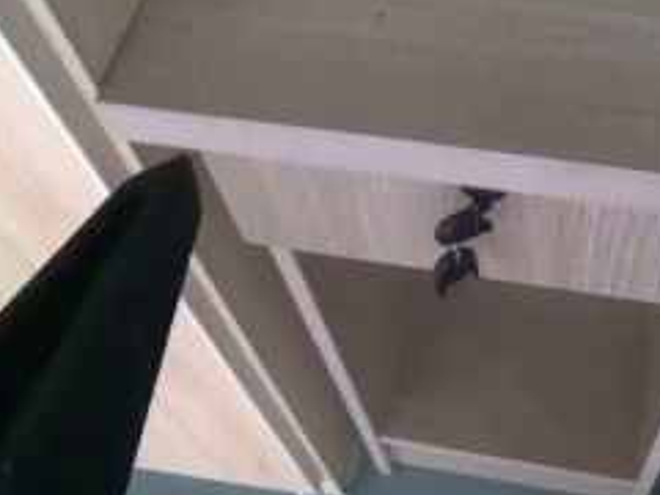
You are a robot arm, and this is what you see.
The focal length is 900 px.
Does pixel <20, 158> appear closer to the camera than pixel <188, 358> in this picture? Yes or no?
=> yes
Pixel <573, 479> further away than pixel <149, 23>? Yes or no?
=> yes
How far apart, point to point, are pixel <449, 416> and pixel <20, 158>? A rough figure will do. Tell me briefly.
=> Estimated: 59cm.
